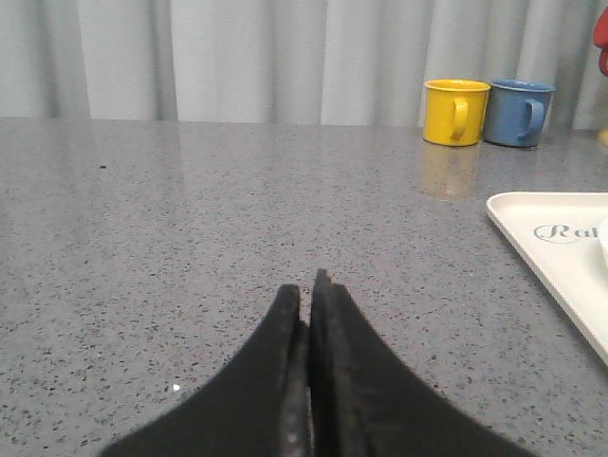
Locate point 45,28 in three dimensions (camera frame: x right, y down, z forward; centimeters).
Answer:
(-33.5, -26.0, 67.4)

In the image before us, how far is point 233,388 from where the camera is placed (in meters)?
0.076

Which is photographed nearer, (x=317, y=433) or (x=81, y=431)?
(x=317, y=433)

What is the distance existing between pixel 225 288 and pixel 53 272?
110mm

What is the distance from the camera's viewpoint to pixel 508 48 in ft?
2.231

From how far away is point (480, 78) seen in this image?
0.695 metres

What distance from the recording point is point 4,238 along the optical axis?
1.217ft

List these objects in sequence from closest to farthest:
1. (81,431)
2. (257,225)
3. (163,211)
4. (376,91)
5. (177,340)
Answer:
(81,431) → (177,340) → (257,225) → (163,211) → (376,91)

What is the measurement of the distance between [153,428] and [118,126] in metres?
0.676

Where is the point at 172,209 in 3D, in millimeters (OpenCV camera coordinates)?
(-105, -15, 419)

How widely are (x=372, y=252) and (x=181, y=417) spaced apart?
0.291 m

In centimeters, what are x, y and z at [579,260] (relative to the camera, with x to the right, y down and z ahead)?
(18.1, 2.1, 33.9)

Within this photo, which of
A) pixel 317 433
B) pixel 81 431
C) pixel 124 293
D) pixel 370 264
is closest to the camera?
pixel 317 433

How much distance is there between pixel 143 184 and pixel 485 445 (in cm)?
45.2

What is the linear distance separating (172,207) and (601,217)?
34.0 centimetres

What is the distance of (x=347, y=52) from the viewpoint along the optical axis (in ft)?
2.187

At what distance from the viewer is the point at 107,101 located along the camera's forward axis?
2.276 feet

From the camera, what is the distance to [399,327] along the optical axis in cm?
27.3

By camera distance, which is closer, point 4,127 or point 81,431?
point 81,431

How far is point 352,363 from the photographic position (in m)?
0.083

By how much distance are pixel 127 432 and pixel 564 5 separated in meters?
0.699

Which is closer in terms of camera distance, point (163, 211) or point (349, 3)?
point (163, 211)

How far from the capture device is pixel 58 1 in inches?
25.84
